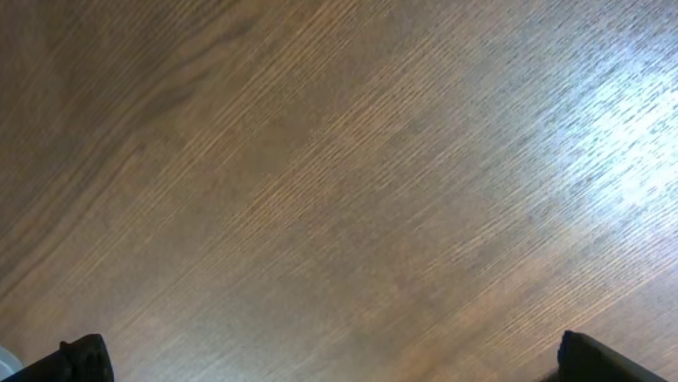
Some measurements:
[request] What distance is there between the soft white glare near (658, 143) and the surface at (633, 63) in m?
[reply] Around 0.051 meters.
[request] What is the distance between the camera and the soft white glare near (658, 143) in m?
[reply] It's roughly 0.260 meters from the lens.
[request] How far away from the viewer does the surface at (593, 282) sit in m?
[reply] 0.295 meters, roughly.
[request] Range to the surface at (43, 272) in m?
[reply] Maybe 0.298 meters.
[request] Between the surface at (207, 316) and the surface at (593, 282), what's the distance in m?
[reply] Estimated: 0.261 meters.
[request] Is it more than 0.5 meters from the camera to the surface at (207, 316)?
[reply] No
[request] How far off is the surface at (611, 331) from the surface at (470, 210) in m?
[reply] Around 0.139 meters, point to point.
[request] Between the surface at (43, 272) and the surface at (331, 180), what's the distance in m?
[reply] Around 0.211 meters.
